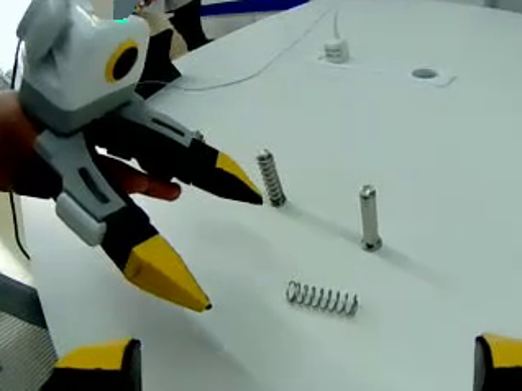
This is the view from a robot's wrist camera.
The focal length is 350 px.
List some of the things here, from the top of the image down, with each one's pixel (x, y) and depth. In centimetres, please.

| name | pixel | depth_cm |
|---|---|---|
| metal spring | [276, 196] | 32.1 |
| silver metal pin | [371, 240] | 26.3 |
| metal spring | [329, 299] | 23.3 |

